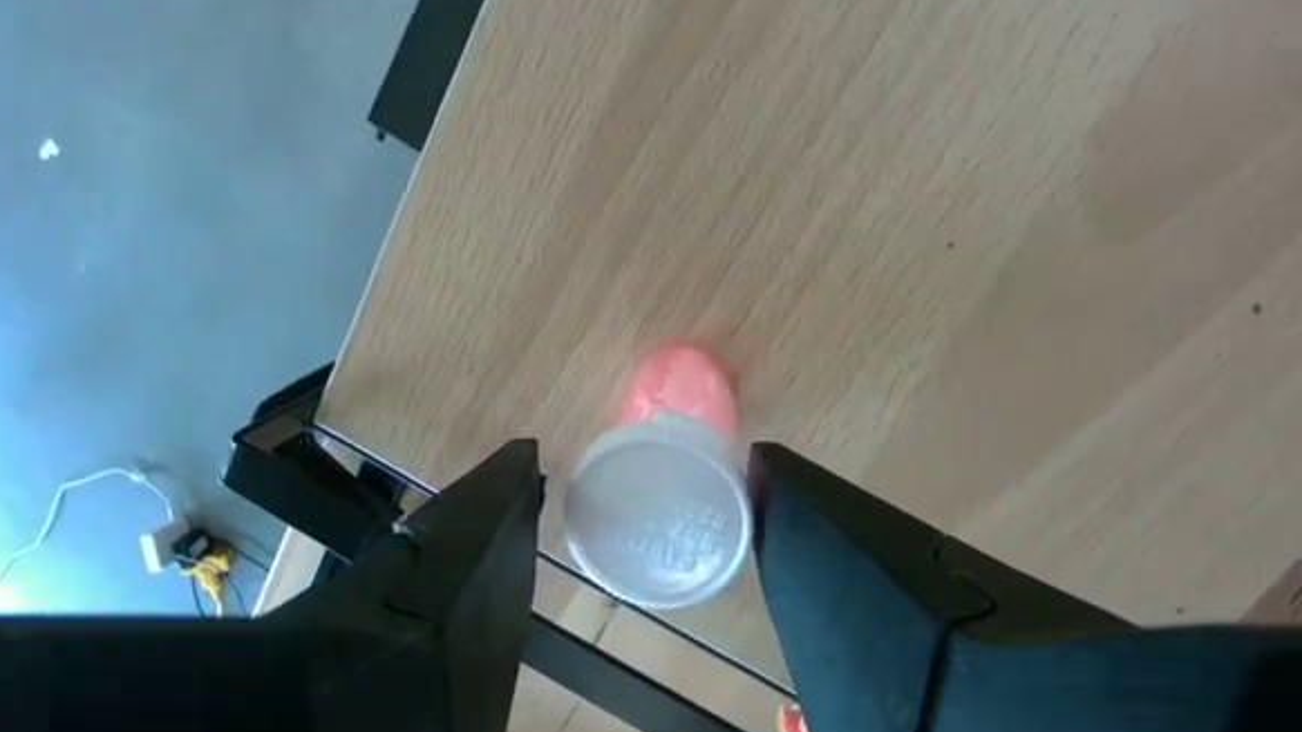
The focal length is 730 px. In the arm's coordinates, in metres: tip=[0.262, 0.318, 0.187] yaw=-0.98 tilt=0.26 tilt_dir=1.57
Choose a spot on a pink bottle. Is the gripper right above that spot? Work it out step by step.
Pink bottle: pixel (658, 480)
Where the gripper would land: (657, 477)
Offset right in the picture ≈ 0.002 m
Offset up in the picture ≈ 0.002 m
Picture right, in the arm's axes = (cos(yaw), sin(yaw)) = (cos(-0.98), sin(-0.98)) = (0.557, -0.830)
Picture up, in the arm's axes = (-sin(yaw), cos(yaw)) = (0.830, 0.557)
Move = offset right * picture right + offset up * picture up = 0.002 * (0.557, -0.830) + 0.002 * (0.830, 0.557) = (0.003, -0.001) m
New position = tip + move = (0.262, 0.318) + (0.003, -0.001) = (0.265, 0.317) m
Distance to move = sqrt(0.003^2 + (-0.001)^2) = 0.003 m
Lined up (within 0.02 m)? 0.003 < 0.02, so yes
